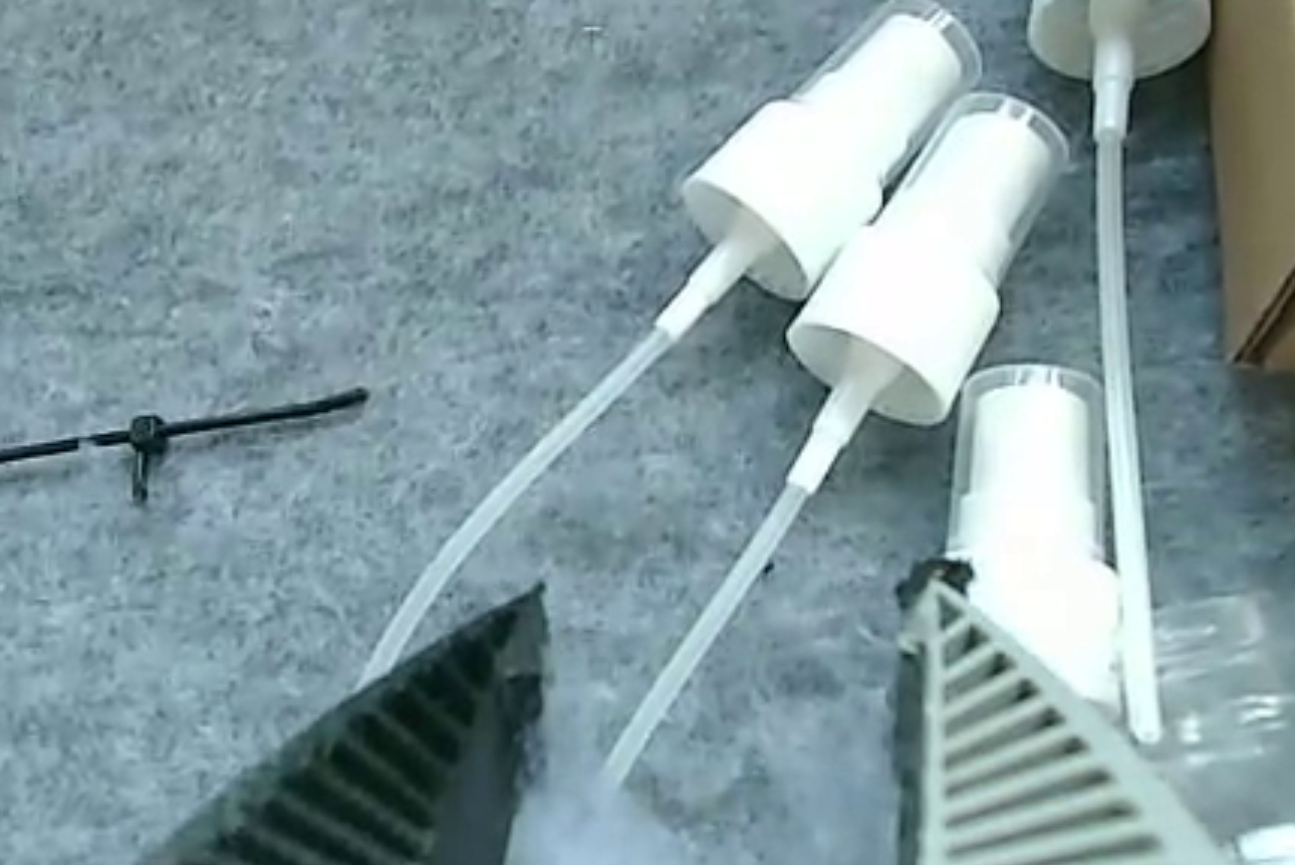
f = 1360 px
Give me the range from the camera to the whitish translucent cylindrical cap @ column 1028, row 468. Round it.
roughly 17cm
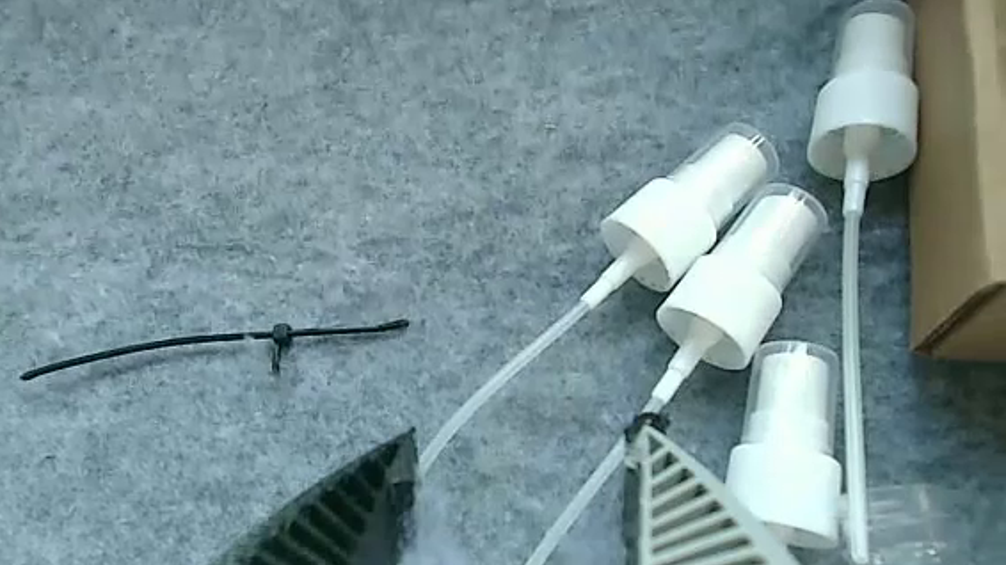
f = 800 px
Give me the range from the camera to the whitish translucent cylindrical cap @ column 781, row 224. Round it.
roughly 18cm
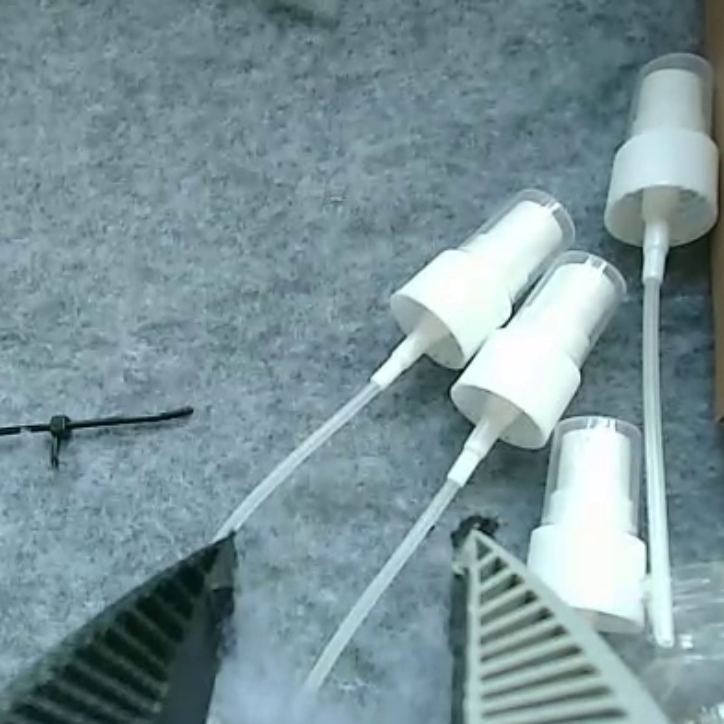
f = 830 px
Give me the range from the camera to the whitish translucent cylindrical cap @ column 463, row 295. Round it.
roughly 18cm
